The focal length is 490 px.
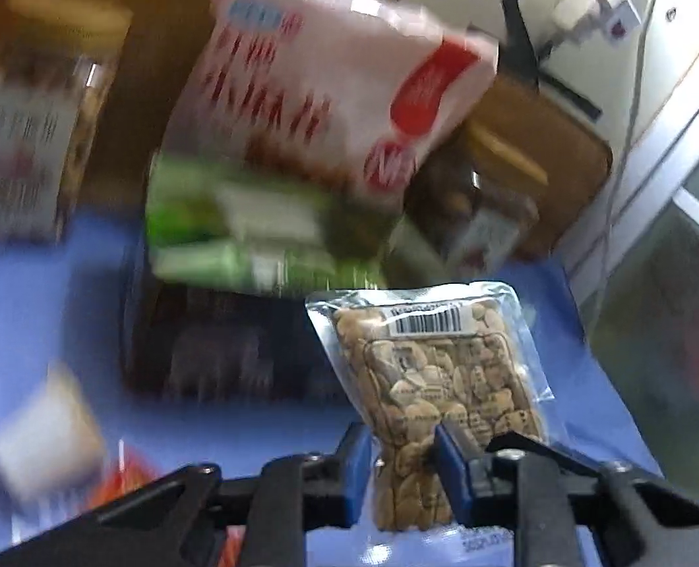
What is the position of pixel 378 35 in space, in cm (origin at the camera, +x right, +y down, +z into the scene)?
(1.6, -17.6, 31.8)

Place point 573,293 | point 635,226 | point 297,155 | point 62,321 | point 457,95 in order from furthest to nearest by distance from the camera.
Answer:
point 573,293 > point 635,226 > point 457,95 > point 297,155 > point 62,321

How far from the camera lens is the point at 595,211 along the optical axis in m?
0.62

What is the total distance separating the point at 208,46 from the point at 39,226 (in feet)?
0.54

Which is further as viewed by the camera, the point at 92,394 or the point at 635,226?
the point at 635,226

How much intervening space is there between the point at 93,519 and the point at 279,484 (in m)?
0.04

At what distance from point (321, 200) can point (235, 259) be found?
14.1cm

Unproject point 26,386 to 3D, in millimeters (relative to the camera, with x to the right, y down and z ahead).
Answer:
(-165, 47, 205)

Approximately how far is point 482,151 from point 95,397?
0.34 metres

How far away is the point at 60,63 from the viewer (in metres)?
0.23

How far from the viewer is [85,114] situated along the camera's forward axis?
254 mm

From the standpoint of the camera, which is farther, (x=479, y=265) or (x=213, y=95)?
(x=479, y=265)

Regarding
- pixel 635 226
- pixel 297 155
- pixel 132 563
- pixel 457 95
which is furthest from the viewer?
pixel 635 226

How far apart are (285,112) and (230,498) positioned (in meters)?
0.28

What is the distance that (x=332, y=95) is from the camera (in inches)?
12.86

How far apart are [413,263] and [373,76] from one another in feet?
0.47

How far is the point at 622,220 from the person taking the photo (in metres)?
0.59

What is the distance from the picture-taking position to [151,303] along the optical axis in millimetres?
209

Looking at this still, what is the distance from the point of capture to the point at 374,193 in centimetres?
37.3

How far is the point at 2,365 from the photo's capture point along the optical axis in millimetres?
206

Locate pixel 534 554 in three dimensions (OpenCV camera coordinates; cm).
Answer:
(2.6, 3.9, 5.9)

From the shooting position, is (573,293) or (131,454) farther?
(573,293)

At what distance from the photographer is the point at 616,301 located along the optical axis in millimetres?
599
